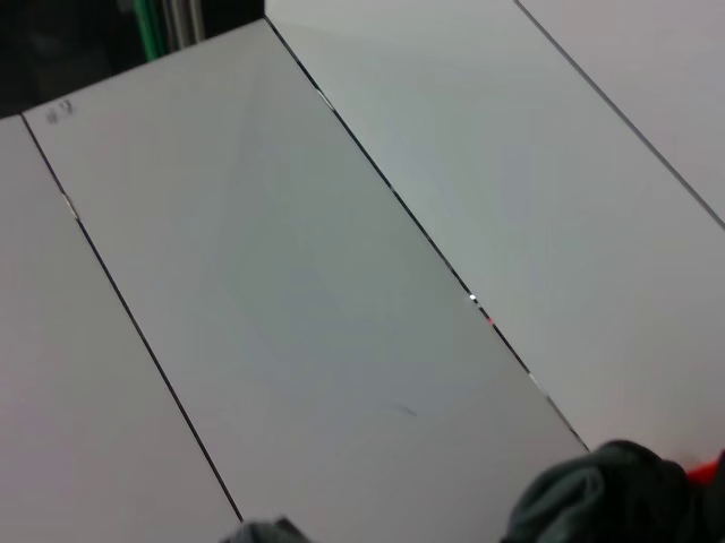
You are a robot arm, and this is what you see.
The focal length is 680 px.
Along the viewing direction, how far away is the point at (304,213)? Tell me briefly. Estimated at 36.2 inches.
Estimate the distance between the camera and the point at (59,322). Tell me briefly. Somewhere near 32.3 inches.
The point at (407,80) to the point at (580,436), how far? Answer in a sentence. It's about 18.6 inches.
Do you think the point at (361,109) or the point at (407,80) is closer to the camera? Tell me briefly. Looks like the point at (407,80).
Which of the two, the point at (687,231) or the point at (580,436), is further from the camera? Answer in a sentence. The point at (580,436) is further away.
Estimate how far from the lens the point at (36,502) is. Answer in a sentence. It's about 29.2 inches away.
Between the point at (304,213) and the point at (361,109), what's the distance? Tell me briefly. Close to 6.4 inches.
